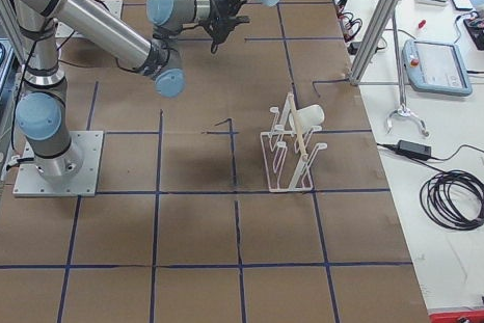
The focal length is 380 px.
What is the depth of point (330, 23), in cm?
157.9
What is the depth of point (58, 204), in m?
1.160
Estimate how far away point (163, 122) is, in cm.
132.1
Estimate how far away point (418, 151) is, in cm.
132.7
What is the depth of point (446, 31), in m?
1.665
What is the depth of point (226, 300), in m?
1.013
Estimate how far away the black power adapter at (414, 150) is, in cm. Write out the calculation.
Endpoints: (397, 145), (431, 154)
Actual span ≈ 11.6 cm
Span in pixels = √((431 − 397)² + (154 − 145)²) = 35 px
Distance = focal length × actual span / span in pixels = 380 × 11.6 / 35 = 125.9 cm
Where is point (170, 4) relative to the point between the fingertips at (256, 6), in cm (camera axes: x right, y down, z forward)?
-23.3, 7.6, -15.3
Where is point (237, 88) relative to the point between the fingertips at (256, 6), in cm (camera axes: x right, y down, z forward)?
-1.8, 13.4, 31.0
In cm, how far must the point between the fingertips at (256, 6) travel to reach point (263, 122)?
36.0
